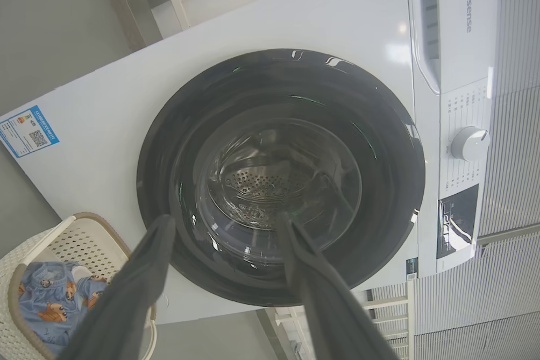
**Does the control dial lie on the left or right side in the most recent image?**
right

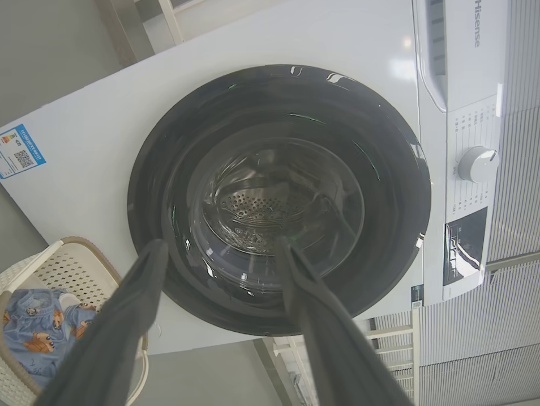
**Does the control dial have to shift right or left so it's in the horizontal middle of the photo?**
left

